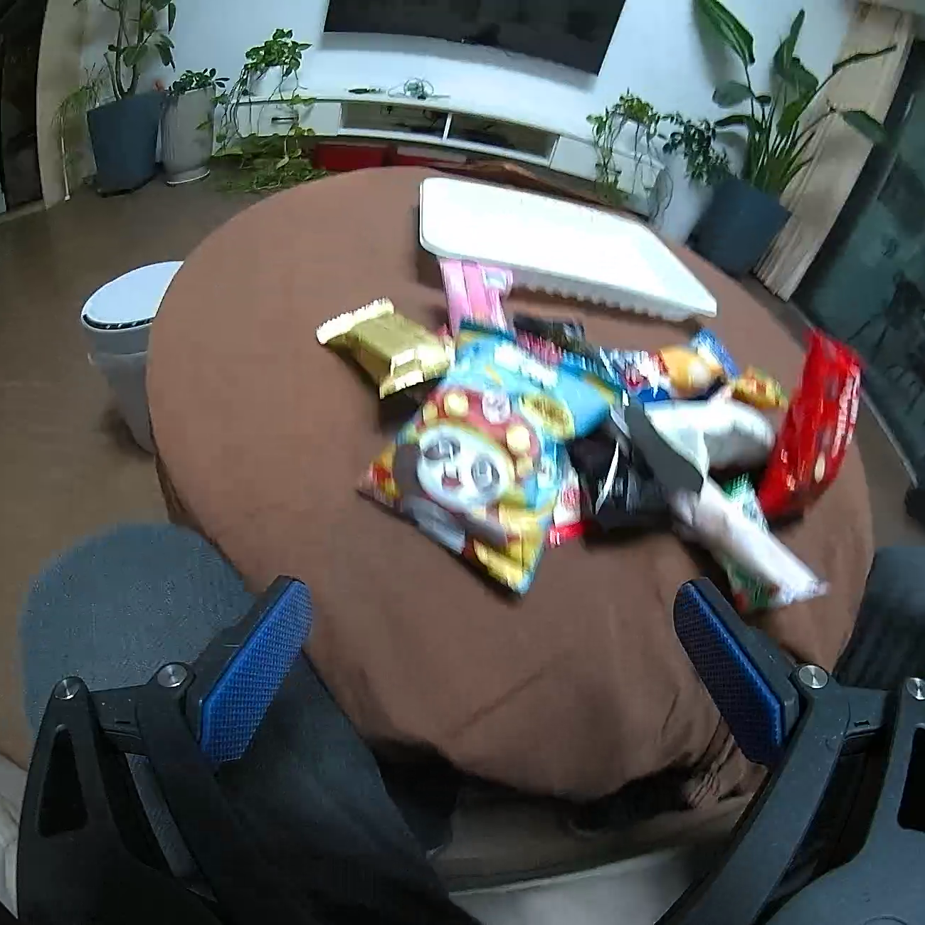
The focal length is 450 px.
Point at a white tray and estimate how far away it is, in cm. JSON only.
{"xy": [563, 248], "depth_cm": 48.1}
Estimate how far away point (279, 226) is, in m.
0.387
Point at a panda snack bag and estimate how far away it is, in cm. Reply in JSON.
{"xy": [476, 467], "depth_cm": 19.9}
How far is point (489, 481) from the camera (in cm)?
19.8
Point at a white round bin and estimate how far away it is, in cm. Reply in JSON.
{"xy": [136, 300], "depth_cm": 51.3}
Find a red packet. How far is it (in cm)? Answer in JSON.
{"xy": [816, 432], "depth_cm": 23.1}
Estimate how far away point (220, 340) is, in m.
0.256
